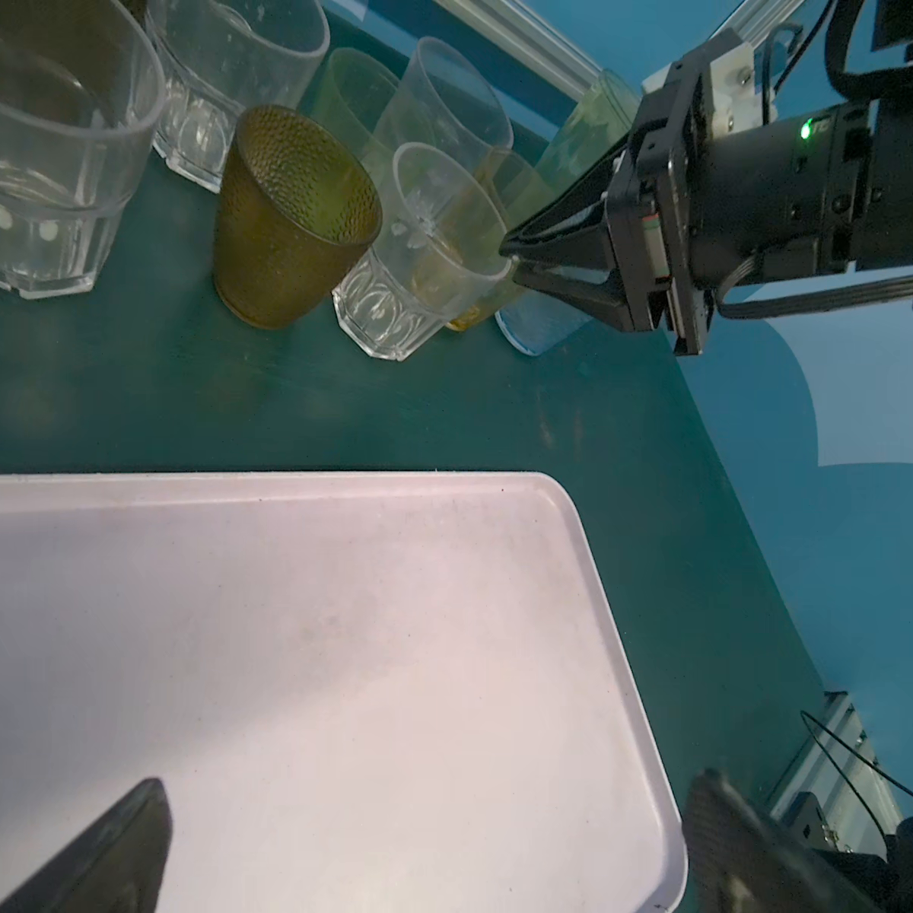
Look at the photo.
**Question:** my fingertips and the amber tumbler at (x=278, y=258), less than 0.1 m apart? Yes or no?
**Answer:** No

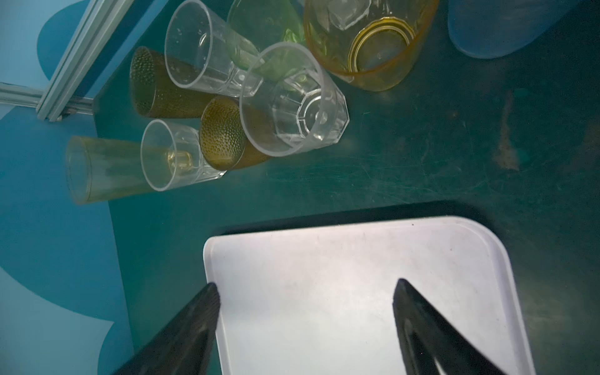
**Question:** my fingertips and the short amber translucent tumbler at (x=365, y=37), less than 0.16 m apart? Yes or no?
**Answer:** No

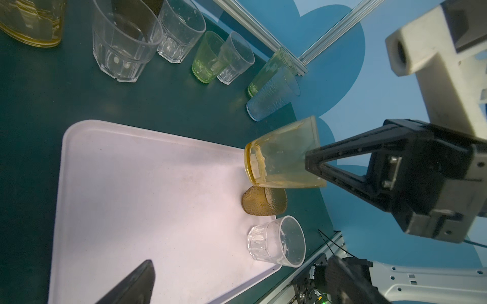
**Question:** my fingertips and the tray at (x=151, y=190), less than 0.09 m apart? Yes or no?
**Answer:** No

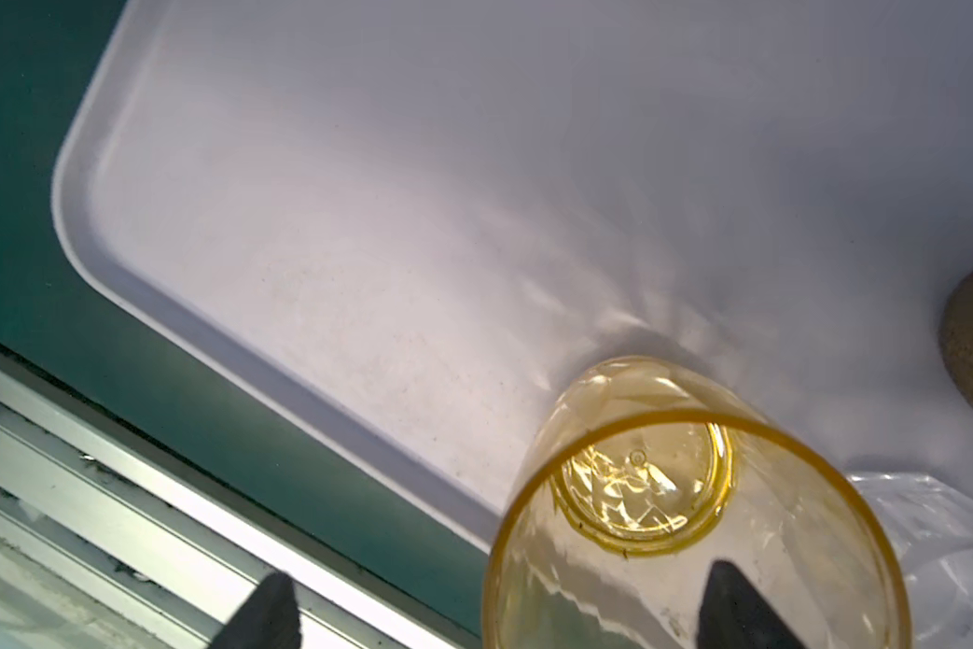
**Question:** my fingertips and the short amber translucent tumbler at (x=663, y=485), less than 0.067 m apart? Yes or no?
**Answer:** No

